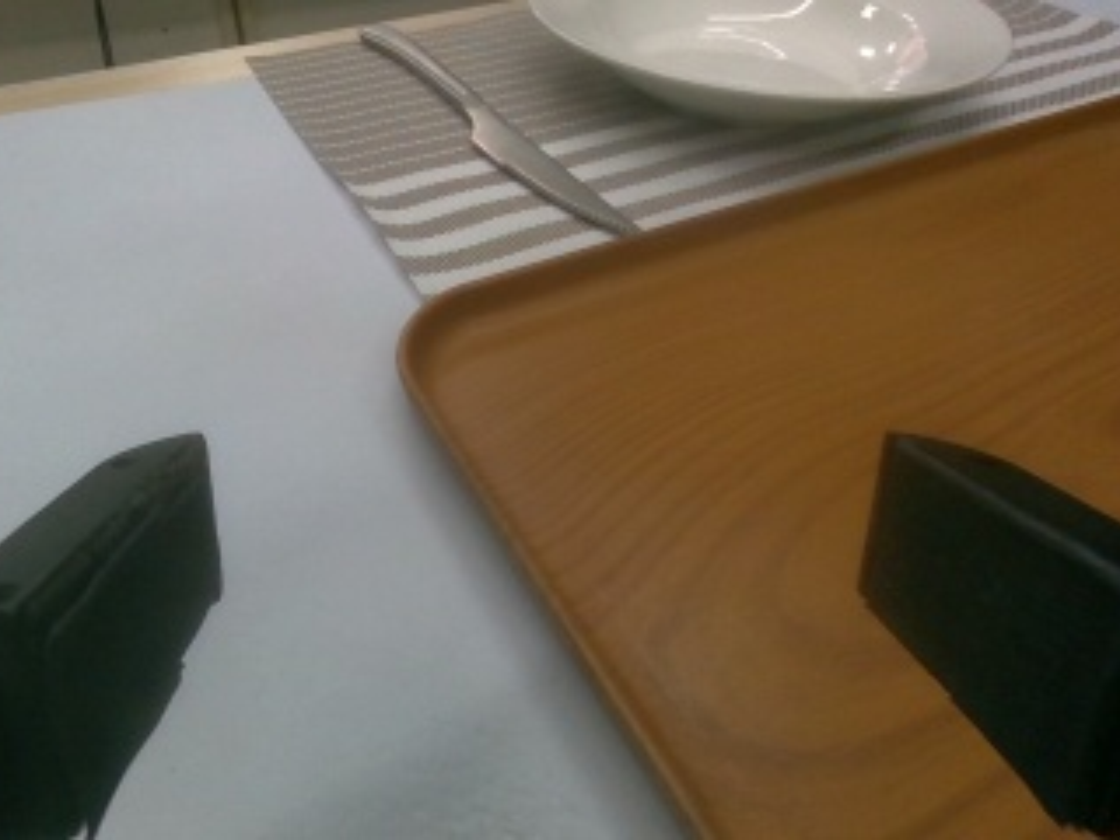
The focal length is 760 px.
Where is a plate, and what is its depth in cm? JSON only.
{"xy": [740, 61], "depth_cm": 37.3}
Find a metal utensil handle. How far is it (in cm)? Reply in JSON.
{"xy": [379, 36], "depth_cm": 40.0}
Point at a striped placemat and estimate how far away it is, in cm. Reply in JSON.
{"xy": [673, 166], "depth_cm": 30.9}
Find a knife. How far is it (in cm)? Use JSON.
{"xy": [498, 141], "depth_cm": 31.8}
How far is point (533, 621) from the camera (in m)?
0.169
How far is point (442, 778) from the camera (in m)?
0.147
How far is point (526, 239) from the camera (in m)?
0.271
